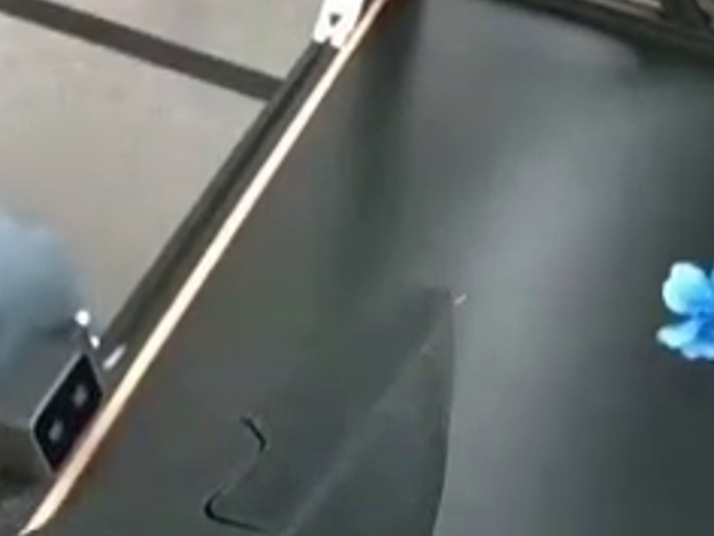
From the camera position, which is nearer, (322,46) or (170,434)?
(170,434)

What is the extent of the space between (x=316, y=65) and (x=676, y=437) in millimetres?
337

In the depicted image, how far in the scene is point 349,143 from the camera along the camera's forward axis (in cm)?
61.6

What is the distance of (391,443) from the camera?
0.271ft

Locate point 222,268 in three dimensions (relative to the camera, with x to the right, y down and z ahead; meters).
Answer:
(-0.067, -0.001, 0.551)

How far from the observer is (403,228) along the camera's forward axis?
1.881 ft

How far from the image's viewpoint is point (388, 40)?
68.6cm

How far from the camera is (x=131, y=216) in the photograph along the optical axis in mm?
1645

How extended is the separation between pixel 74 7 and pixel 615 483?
172.3cm

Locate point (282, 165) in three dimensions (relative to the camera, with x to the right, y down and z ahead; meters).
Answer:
(-0.041, -0.061, 0.602)

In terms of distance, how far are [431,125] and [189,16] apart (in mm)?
1448

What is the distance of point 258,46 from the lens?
193.0 cm

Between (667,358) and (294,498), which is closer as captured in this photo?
(294,498)

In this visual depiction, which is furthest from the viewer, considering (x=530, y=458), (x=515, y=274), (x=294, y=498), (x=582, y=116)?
(x=582, y=116)

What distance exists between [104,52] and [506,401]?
1.54 m

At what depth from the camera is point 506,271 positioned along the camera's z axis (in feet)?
1.82

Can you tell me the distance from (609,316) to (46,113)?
1.42 metres

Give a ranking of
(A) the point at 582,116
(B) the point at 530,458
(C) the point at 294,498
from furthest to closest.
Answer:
(A) the point at 582,116 → (B) the point at 530,458 → (C) the point at 294,498

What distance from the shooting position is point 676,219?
0.59m

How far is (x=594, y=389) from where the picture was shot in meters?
0.51

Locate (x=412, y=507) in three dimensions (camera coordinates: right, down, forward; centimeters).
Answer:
(0.5, 2.1, 9.0)

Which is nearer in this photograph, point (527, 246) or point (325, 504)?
point (325, 504)

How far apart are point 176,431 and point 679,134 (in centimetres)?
37.1
